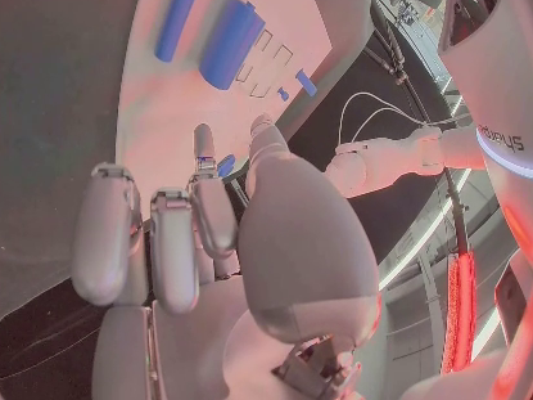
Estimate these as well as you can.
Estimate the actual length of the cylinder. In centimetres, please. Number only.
6.2

